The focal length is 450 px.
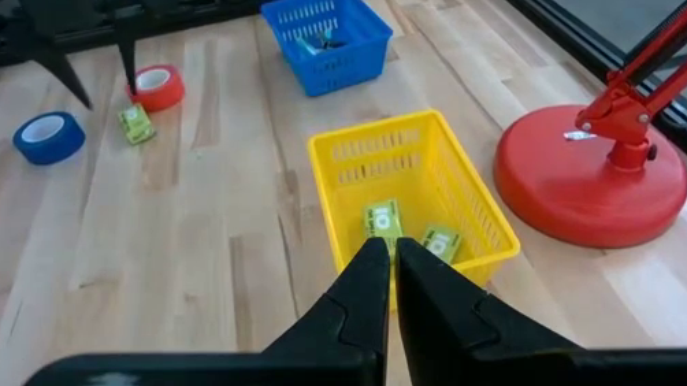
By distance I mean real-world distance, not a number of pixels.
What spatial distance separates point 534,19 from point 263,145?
0.376m

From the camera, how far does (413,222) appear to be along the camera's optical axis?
35.6cm

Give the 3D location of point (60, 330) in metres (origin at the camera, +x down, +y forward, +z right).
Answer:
(0.100, 0.326, -0.205)

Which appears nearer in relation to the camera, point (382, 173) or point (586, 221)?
point (586, 221)

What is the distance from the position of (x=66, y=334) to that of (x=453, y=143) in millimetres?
314

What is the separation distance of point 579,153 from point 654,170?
0.177ft

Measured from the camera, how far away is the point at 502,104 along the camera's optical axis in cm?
44.6

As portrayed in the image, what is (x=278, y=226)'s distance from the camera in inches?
14.54

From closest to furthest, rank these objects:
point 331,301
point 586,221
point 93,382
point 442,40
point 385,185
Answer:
point 93,382 → point 331,301 → point 586,221 → point 385,185 → point 442,40

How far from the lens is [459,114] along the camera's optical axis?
0.442 m

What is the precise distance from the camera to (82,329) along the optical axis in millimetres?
325

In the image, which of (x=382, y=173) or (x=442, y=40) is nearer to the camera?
(x=382, y=173)

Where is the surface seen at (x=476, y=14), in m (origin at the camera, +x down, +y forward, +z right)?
(-0.235, 0.574, 0.176)

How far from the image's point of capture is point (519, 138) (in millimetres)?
370

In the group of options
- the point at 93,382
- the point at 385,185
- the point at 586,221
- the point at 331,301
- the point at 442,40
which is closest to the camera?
the point at 93,382

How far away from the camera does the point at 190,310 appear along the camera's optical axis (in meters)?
0.325

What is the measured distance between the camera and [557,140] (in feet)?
1.192

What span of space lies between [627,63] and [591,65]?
190 millimetres

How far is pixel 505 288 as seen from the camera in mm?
310

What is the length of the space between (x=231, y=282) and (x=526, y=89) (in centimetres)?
34.8

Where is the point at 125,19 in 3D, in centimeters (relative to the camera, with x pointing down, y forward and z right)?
(-16.4, 42.0, -20.6)

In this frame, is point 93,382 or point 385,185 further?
point 385,185

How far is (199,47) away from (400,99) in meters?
0.296
